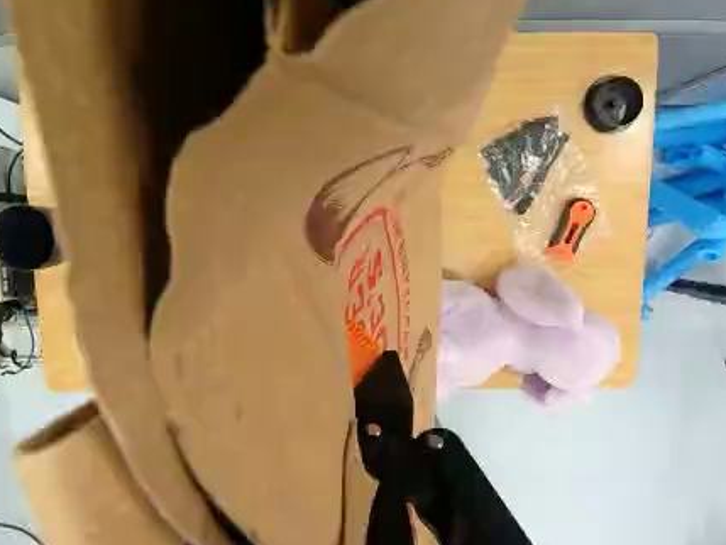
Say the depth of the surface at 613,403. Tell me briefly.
The depth of the surface at 613,403 is 149.6 cm.
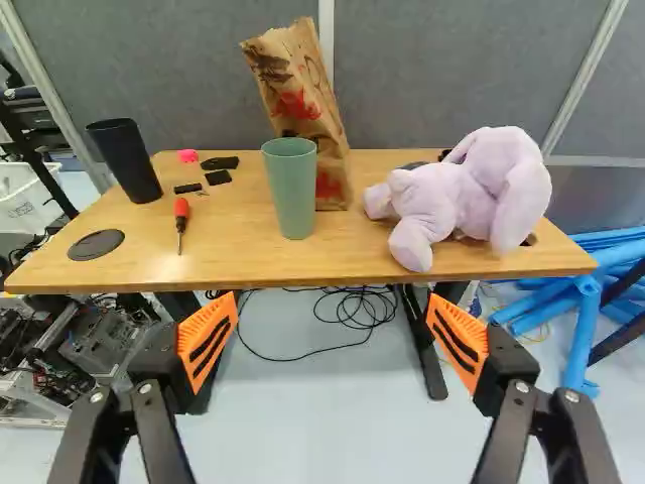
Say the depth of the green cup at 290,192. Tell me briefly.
The depth of the green cup at 290,192 is 39.4 cm.
